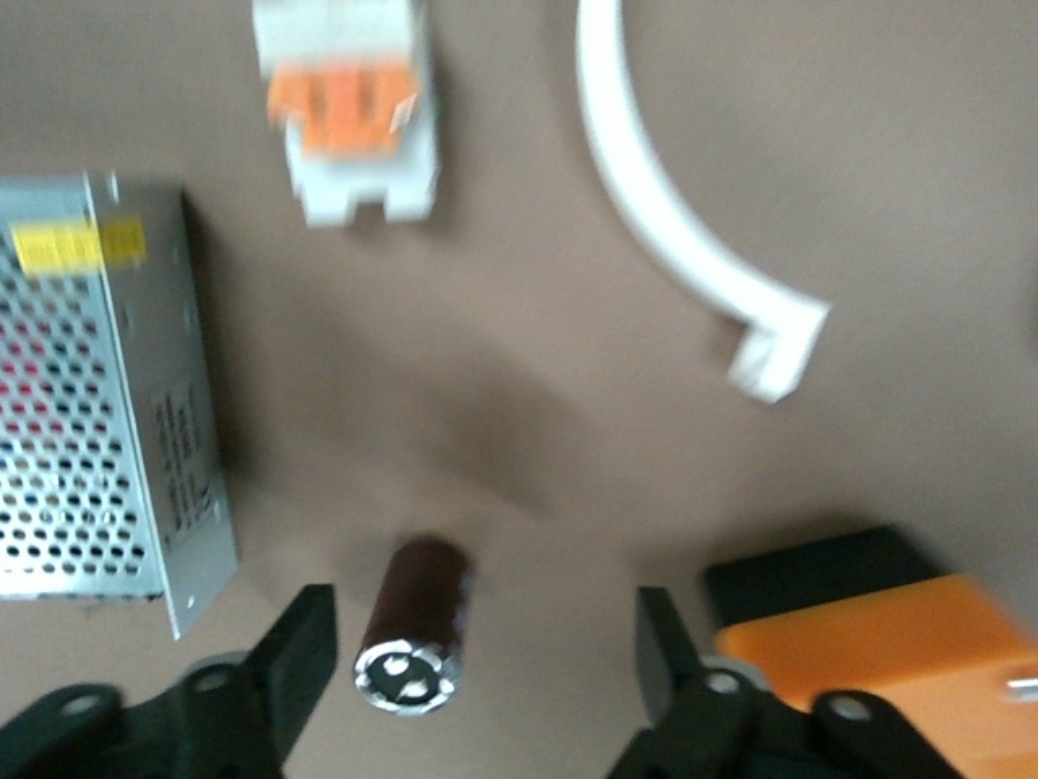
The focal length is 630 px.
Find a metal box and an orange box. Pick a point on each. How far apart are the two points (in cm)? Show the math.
Metal box: at (98, 390), depth ≈ 15.7 cm
Orange box: at (884, 625), depth ≈ 17.3 cm
Gap across the image ≈ 21.7 cm
Depth gap = 17.3 - 15.7 = 1.6 cm
Straight-line distance = √(gap across the image² + depth gap²) = √(21.7² + 1.6²) = 21.8 cm
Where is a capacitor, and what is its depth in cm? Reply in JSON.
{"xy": [414, 625], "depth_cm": 16.6}
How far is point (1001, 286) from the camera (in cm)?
18.0
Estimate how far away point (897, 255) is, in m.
0.178
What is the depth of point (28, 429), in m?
0.160
